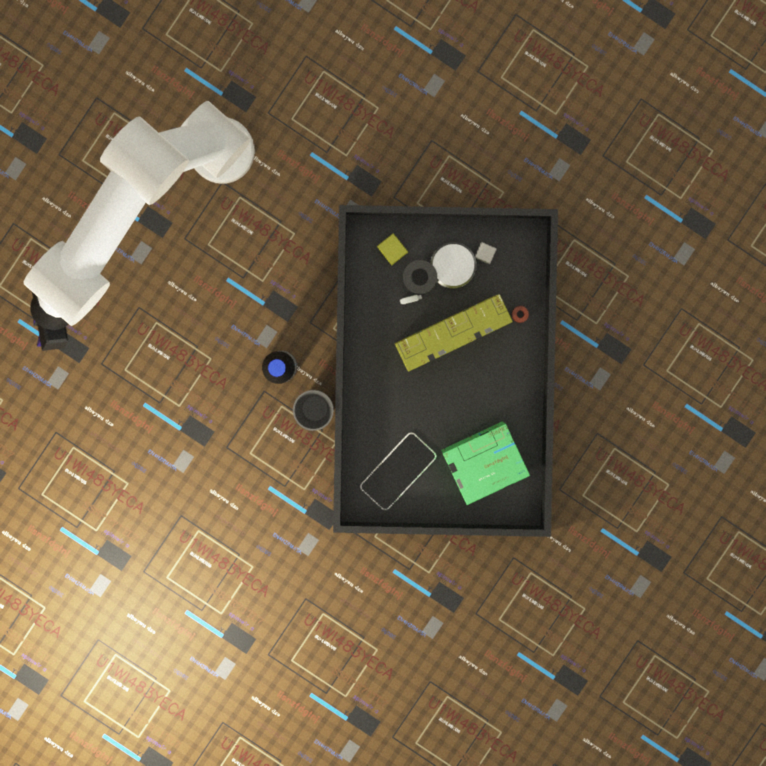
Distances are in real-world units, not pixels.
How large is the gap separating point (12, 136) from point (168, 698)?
1092mm

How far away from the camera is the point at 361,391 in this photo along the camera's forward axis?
3.191m

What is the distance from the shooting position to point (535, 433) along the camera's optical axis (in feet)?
10.479

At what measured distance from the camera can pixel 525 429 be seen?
3.194m

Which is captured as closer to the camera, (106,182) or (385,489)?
(106,182)

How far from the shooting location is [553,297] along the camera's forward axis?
311.5 centimetres

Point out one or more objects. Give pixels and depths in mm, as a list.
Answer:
- bottle [279, 367]: 3046 mm
- box [453, 332]: 3023 mm

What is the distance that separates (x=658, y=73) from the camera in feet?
10.427

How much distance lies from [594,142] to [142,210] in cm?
85.2

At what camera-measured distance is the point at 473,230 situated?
318.3 cm

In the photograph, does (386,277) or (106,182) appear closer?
(106,182)

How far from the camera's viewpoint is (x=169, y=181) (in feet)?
8.581

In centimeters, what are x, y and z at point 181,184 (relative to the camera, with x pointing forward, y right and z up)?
(318.3, -37.6, 37.1)

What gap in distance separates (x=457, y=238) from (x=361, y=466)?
18.26 inches

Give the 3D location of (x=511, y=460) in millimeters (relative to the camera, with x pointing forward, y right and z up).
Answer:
(3105, 234, -142)

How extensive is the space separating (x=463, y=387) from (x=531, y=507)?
25.9cm

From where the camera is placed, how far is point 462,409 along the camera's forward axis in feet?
10.474
